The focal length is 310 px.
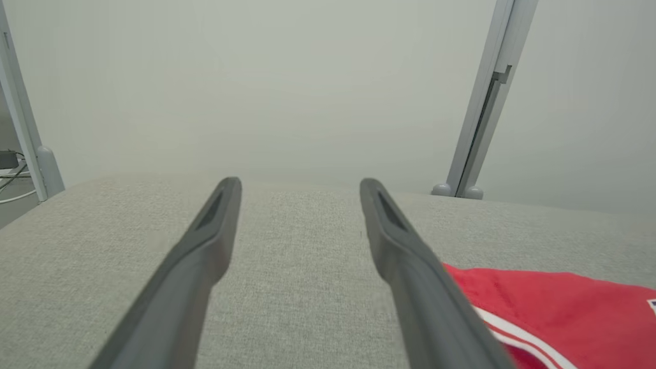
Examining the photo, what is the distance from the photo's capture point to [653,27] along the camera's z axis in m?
0.54

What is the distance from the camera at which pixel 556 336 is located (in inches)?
7.63

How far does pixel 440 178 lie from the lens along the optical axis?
71.9 centimetres

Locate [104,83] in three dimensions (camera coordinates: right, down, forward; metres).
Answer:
(-0.498, -0.224, 0.650)

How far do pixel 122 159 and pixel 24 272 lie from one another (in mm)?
575

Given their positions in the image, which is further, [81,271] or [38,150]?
[38,150]

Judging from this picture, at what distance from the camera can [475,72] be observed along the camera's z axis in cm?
60.1

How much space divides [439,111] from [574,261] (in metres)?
0.40

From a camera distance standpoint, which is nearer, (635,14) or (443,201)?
(443,201)

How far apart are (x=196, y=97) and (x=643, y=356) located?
2.368 ft

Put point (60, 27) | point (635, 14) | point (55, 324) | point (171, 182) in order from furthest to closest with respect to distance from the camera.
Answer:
point (60, 27)
point (635, 14)
point (171, 182)
point (55, 324)

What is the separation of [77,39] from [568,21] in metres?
0.96

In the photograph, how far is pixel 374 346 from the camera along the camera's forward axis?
0.701ft

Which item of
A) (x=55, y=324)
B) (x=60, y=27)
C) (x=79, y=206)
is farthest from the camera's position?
(x=60, y=27)

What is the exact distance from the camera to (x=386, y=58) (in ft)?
1.95

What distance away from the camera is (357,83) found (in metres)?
0.62

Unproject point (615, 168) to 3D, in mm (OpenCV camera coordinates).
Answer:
(614, -34, 682)

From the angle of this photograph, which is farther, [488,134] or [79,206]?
[488,134]

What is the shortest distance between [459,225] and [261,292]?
22.5 centimetres

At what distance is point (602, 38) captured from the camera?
557 millimetres

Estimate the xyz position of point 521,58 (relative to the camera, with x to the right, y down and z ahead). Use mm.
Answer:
(360, -236, 583)

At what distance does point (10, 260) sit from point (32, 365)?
138 millimetres

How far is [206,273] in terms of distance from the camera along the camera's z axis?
7.3 centimetres
